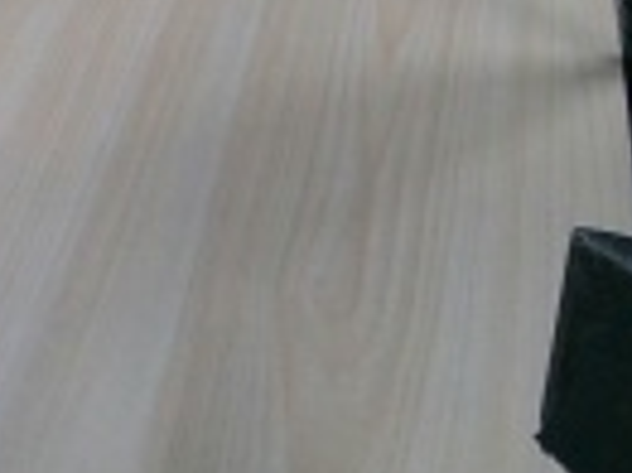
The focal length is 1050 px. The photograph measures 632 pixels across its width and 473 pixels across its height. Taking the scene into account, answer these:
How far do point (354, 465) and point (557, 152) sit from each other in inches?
4.64

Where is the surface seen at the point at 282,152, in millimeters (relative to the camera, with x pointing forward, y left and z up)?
(284, 10, 23)

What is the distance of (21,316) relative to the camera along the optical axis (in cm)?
23.3

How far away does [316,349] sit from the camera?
24.1 cm

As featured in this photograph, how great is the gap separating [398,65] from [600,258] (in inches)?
8.81

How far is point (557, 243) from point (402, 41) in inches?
3.33

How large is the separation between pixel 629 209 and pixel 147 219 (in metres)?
0.12

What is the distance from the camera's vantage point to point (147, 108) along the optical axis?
289 millimetres

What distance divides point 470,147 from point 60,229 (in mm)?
113

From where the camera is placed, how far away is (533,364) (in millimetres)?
248

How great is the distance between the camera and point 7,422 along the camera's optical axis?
215 millimetres

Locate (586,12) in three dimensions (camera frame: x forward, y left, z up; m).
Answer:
(0.348, -0.081, 0.070)

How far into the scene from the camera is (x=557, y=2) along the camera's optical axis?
0.35 m

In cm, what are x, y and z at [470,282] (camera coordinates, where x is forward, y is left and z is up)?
(26.2, -3.5, -1.1)

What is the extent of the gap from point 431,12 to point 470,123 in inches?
2.03

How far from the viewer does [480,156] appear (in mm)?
294

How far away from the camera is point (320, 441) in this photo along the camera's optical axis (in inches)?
8.85

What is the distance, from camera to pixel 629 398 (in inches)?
3.79
